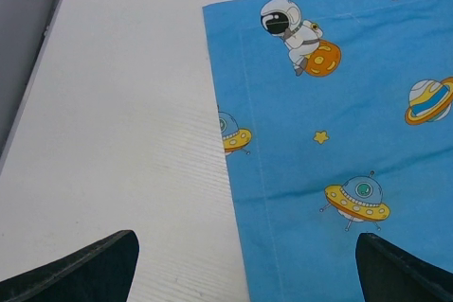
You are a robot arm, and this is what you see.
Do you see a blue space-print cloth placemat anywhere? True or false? True
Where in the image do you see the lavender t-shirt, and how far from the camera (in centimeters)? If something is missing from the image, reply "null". null
